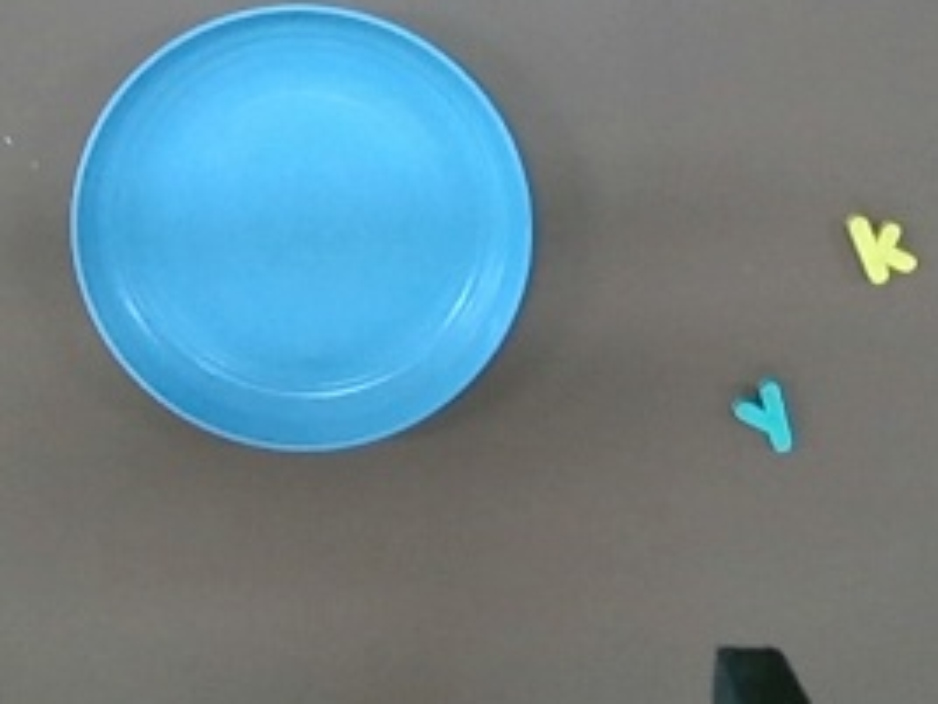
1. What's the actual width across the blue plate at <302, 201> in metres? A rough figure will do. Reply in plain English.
The width of the blue plate at <302, 201> is 0.20 m.
